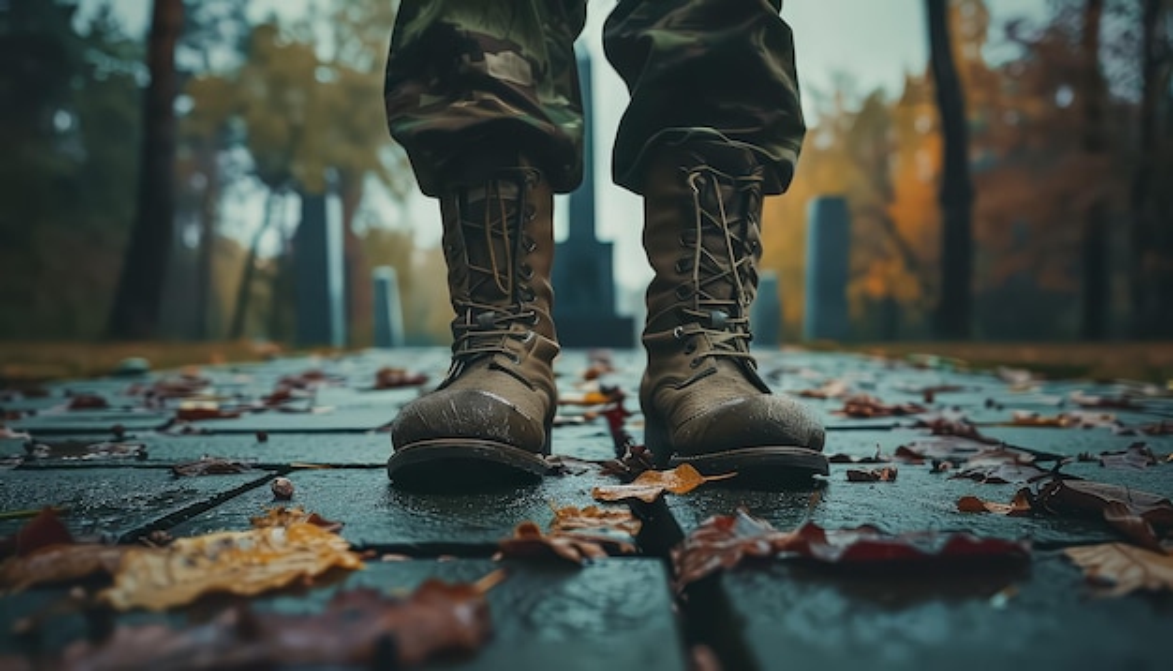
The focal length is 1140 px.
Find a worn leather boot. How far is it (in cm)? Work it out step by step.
Position in the image: (714, 323)
Edges: (684, 147), (744, 477)
Size in pixels = sqrt((744 - 684)**2 + (477 - 147)**2) = 335 px
Physical size ~ 25.4 cm
Distance from the camera = focal length * physical size / size in pixels = 1140 * 25.4 / 335 = 86.4 cm
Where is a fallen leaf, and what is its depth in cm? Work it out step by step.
Position in the image: (831, 546)
Edges: (677, 546), (1029, 550)
Size in pixels = sqrt((1029 - 677)**2 + (550 - 546)**2) = 352 px
Physical size ~ 17.6 cm
Distance from the camera = focal length * physical size / size in pixels = 1140 * 17.6 / 352 = 57.0 cm
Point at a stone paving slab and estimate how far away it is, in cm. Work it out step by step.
Position in the image: (405, 510)
Edges: (173, 529), (589, 503)
Size in pixels = sqrt((589 - 173)**2 + (529 - 503)**2) = 417 px
Physical size ~ 25.3 cm
Distance from the camera = focal length * physical size / size in pixels = 1140 * 25.3 / 417 = 69.2 cm
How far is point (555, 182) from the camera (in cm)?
91.9
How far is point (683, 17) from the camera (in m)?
0.863
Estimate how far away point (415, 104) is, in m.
0.869
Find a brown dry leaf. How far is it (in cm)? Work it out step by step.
Position in the image: (225, 565)
Edges: (100, 595), (349, 544)
Size in pixels = sqrt((349 - 100)**2 + (595 - 544)**2) = 254 px
Physical size ~ 12.3 cm
Distance from the camera = focal length * physical size / size in pixels = 1140 * 12.3 / 254 = 55.2 cm
